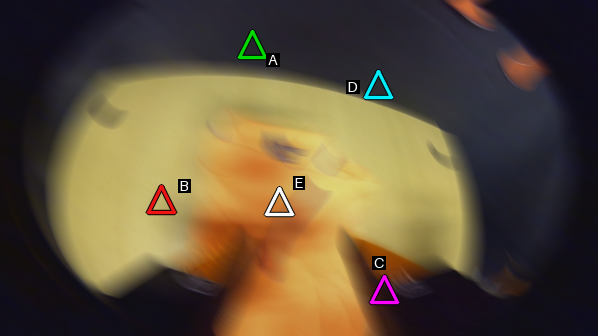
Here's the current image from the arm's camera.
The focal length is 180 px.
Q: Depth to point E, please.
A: around 24.4 cm
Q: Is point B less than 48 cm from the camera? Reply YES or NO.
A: YES
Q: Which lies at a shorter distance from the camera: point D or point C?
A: point C
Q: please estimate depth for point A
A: around 25.4 cm
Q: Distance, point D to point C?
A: around 45.0 cm
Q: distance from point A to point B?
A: around 34.4 cm
